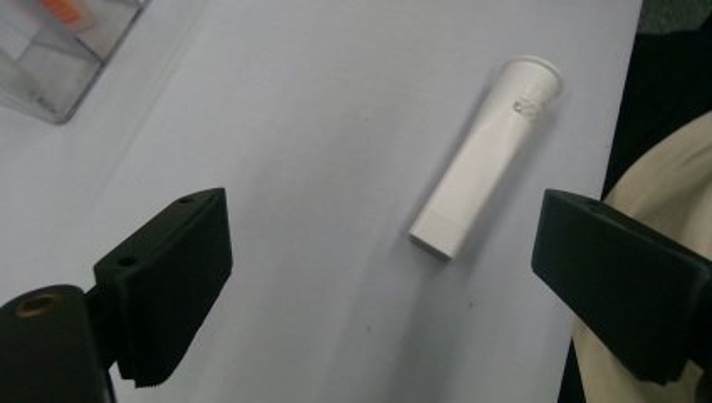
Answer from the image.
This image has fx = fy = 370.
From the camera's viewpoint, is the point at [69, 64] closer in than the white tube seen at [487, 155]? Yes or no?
no
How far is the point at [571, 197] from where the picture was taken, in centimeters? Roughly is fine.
It's roughly 9 cm from the lens.
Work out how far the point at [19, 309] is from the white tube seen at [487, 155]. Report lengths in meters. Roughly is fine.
Close to 0.14 m.
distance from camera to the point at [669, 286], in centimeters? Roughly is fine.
It's roughly 7 cm from the lens.
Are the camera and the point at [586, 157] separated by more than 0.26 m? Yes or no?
no
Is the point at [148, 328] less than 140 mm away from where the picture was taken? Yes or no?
yes
